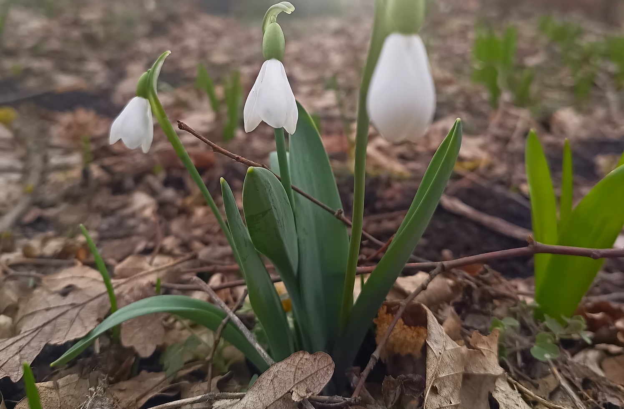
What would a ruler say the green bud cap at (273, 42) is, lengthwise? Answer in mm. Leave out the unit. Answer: 14
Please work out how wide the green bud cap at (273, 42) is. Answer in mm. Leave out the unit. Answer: 9
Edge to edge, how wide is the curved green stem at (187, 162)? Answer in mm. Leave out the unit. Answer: 3
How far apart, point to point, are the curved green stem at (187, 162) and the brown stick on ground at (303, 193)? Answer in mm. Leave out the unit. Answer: 55
